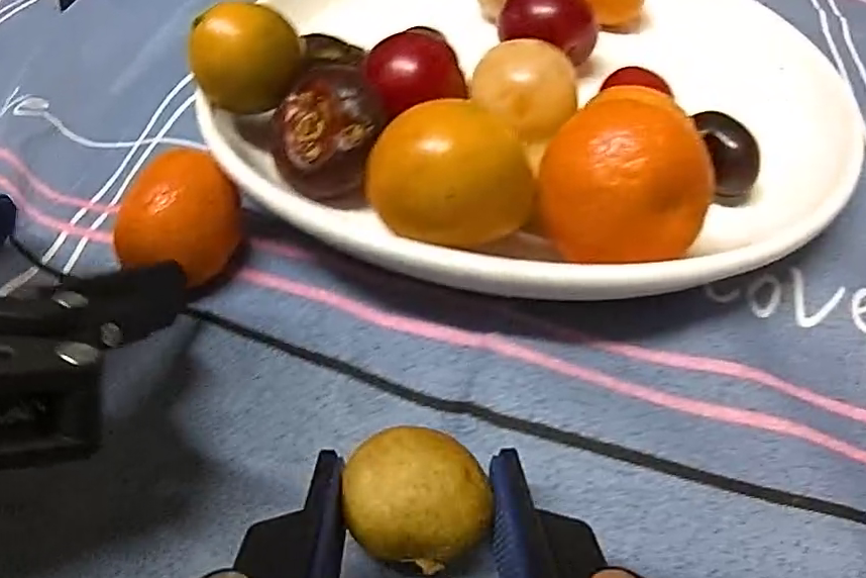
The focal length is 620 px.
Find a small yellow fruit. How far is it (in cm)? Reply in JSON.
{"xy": [418, 497], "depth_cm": 10.5}
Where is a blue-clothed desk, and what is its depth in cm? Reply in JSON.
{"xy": [633, 462], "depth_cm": 13.5}
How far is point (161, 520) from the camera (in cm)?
14.0
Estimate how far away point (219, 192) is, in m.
0.173
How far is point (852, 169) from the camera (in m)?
0.159
